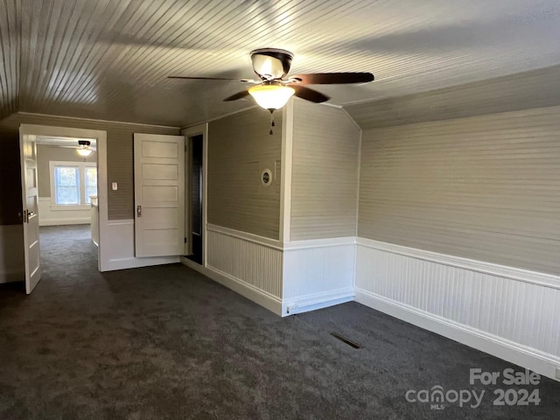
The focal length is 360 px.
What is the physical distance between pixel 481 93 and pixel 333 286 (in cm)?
252

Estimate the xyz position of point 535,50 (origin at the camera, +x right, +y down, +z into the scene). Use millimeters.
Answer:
(1545, -967, 2186)

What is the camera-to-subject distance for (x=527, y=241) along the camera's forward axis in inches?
117

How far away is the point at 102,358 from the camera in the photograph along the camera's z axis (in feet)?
9.71

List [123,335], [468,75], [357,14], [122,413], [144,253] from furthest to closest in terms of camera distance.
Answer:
[144,253]
[123,335]
[468,75]
[122,413]
[357,14]

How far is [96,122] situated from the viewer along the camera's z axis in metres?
5.44

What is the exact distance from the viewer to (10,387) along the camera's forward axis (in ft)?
8.30

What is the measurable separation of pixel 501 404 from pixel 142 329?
3069 mm

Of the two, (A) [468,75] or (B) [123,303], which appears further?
(B) [123,303]

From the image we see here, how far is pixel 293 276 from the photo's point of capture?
13.0 ft

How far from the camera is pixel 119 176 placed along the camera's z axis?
5684 millimetres

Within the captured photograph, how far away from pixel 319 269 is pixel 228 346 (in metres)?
1.42

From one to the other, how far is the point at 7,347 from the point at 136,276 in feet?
7.51

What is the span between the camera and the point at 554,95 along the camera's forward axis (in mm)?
2643

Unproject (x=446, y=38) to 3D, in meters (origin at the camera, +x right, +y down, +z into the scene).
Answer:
(0.96, -0.98, 2.07)

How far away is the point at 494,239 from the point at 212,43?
2.80 m

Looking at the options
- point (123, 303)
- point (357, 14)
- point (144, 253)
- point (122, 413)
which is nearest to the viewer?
point (357, 14)

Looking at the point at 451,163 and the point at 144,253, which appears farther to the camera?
the point at 144,253

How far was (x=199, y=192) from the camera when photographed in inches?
251

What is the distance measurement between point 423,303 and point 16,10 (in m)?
3.93

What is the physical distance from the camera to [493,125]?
314cm

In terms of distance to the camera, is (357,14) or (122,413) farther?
(122,413)

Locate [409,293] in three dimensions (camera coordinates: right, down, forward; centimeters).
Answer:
(138, 90, 387)
